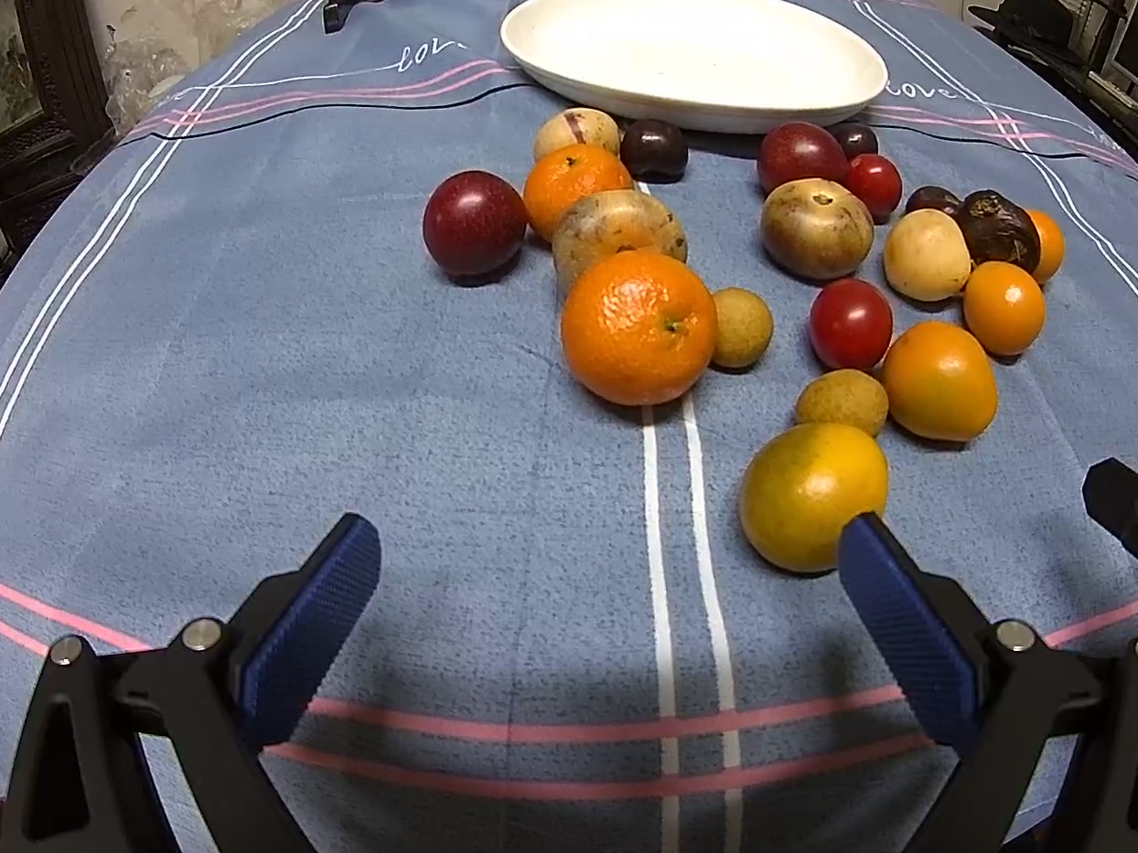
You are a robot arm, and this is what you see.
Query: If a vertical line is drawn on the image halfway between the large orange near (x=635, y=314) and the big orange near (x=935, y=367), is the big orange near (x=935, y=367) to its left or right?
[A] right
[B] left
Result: [A] right
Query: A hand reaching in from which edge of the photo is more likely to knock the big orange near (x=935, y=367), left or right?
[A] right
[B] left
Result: [A] right
